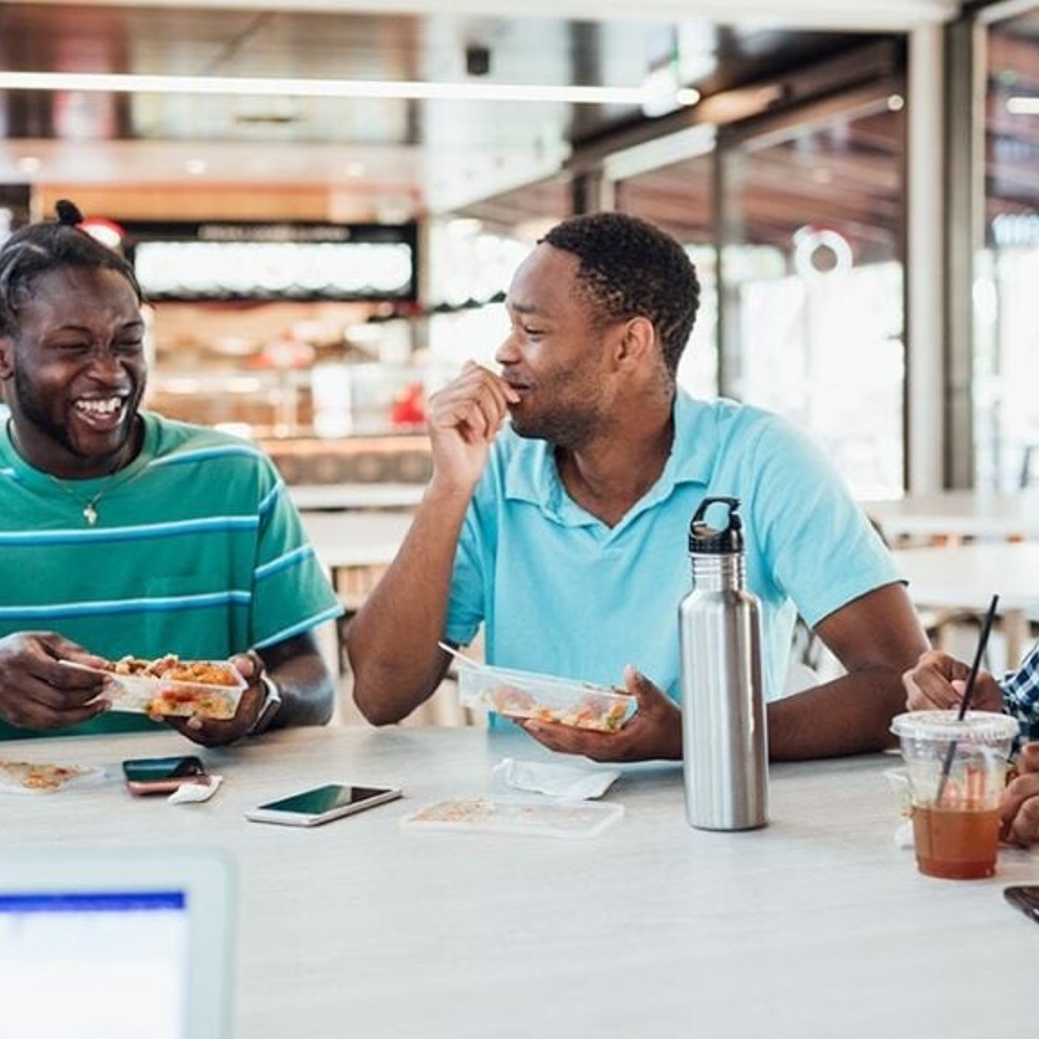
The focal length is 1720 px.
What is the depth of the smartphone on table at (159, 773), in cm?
180.4
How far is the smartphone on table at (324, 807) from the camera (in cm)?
167.3
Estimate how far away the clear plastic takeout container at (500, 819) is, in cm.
162.1
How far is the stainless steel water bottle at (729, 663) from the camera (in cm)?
155.7
